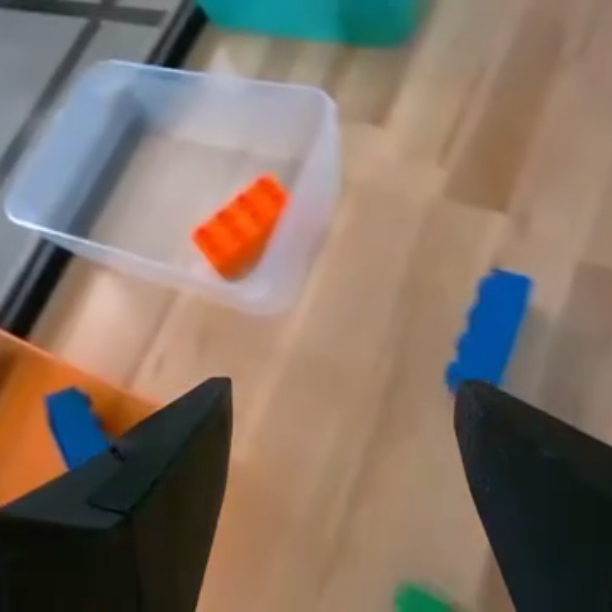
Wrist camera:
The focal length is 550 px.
[request] What lateral direction should the gripper take to retreat from the blue block located at (73, 424)? Return JSON.
[reply] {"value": "right"}
[request] In the wrist camera image, does the red block located at (240, 228) need to be moved right or left to be at the blue block located at (73, 424)? Return JSON.
[reply] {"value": "left"}
[request] As seen in the frame, should the red block located at (240, 228) be carried up or down to reach the blue block located at (73, 424)? Return JSON.
[reply] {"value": "down"}
